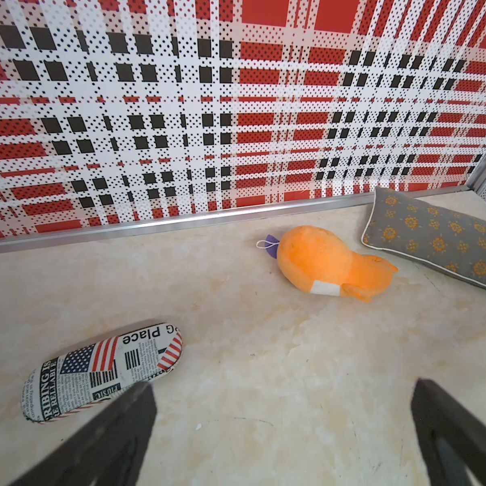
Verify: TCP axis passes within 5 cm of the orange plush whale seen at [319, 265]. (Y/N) N
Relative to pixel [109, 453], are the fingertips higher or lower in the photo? higher
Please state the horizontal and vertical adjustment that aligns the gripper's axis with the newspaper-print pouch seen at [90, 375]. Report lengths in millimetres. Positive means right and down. [-215, 177]
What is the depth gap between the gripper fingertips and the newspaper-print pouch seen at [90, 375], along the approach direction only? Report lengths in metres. 0.147
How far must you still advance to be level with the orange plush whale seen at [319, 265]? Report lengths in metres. 0.281
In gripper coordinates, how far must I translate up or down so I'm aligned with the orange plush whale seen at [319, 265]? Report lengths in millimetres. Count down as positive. 125
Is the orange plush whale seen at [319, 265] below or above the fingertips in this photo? above
